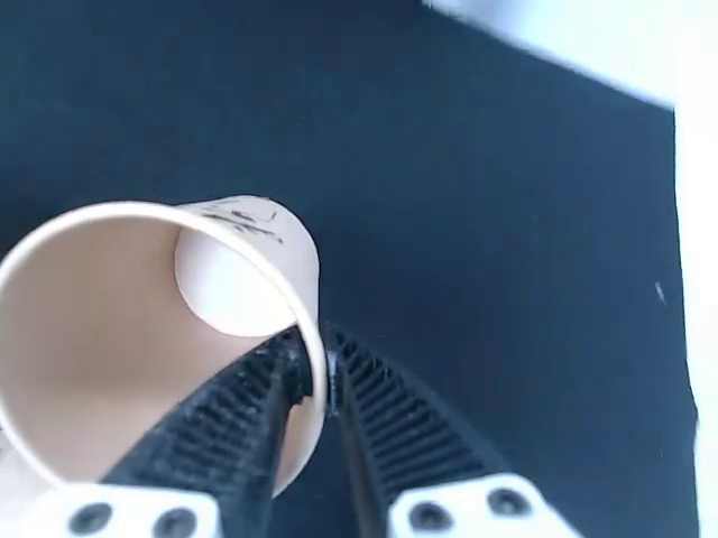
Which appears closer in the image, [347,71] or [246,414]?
[246,414]

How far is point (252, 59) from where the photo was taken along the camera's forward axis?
31.4 centimetres

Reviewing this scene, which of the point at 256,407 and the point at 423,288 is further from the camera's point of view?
the point at 423,288

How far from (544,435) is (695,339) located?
16.6 centimetres

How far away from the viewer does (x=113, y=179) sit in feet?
0.899

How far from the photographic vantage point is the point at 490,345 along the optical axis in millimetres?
339

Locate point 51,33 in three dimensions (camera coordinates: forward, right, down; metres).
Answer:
(0.275, -0.163, -0.124)

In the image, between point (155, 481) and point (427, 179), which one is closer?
point (155, 481)

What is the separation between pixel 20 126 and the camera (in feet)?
0.862

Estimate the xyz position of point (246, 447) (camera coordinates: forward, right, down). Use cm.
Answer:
(9.2, -1.9, 3.3)

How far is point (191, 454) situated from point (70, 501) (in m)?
0.019

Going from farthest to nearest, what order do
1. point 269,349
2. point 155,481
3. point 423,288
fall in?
1. point 423,288
2. point 269,349
3. point 155,481

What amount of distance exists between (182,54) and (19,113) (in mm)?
92

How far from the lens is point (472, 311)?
0.339m

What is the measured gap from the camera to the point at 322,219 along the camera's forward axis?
315mm

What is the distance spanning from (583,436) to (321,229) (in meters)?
0.227

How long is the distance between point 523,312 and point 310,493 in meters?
0.184

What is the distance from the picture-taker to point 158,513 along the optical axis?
0.073 metres

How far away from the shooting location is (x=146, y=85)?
28.9cm

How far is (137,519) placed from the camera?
2.85 inches

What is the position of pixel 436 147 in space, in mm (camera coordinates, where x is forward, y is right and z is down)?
(353, 59, -79)

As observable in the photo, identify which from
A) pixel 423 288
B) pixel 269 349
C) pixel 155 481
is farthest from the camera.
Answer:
pixel 423 288

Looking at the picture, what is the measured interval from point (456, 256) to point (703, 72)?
1.104 feet
